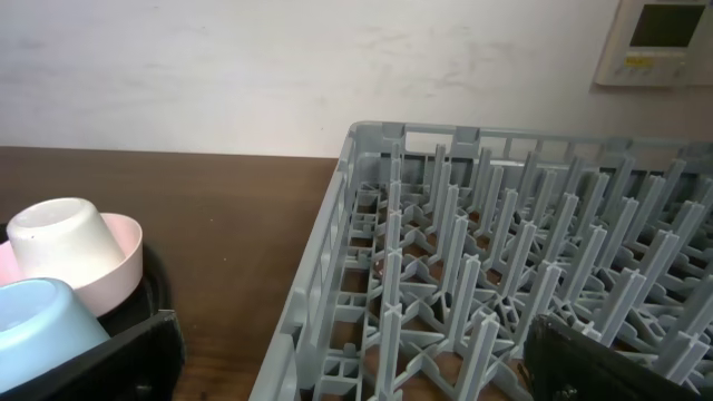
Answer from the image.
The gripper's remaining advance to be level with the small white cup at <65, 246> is 16.4 cm.
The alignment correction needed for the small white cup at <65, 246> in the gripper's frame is 22.5 cm to the left and 7.8 cm down.
